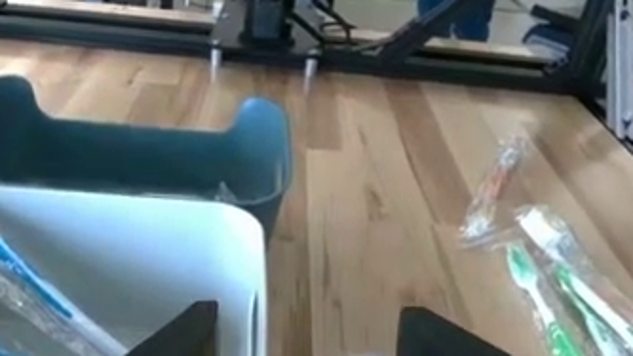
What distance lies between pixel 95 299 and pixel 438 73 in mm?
538

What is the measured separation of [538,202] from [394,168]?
11.8cm

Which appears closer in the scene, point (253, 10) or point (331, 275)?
point (331, 275)

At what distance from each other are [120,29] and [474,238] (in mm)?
485

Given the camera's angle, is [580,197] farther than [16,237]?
Yes

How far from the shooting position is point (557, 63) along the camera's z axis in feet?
2.510

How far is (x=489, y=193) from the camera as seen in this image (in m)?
0.508

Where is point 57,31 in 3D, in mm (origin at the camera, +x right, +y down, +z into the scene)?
(-299, -169, 700)

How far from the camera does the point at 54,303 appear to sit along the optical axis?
267mm

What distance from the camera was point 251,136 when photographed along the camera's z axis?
16.31 inches

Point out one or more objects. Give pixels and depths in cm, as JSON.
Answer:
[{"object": "white bin", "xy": [183, 257], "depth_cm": 29.0}]

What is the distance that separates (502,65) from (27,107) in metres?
0.555

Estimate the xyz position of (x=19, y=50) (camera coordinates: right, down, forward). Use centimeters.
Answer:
(-33.2, -14.3, 67.2)

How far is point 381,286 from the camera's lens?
0.389 metres

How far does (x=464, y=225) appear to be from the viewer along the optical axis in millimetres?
463

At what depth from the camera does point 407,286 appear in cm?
39.3

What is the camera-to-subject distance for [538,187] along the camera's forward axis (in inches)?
21.20

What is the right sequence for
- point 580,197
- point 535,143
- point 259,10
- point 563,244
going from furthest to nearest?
point 259,10, point 535,143, point 580,197, point 563,244
